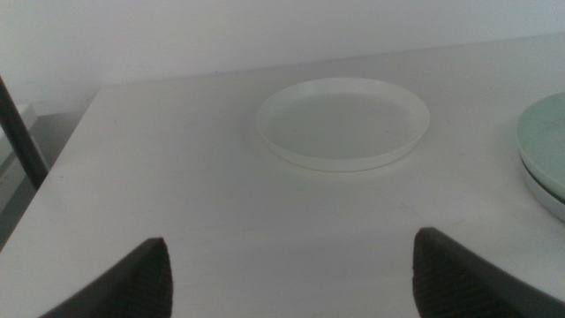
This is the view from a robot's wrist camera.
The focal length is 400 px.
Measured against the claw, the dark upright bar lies left.
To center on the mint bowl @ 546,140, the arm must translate right.
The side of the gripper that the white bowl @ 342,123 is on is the right.
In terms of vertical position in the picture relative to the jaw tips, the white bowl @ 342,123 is further up.
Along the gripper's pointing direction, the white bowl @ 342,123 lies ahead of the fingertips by 33.5 cm.
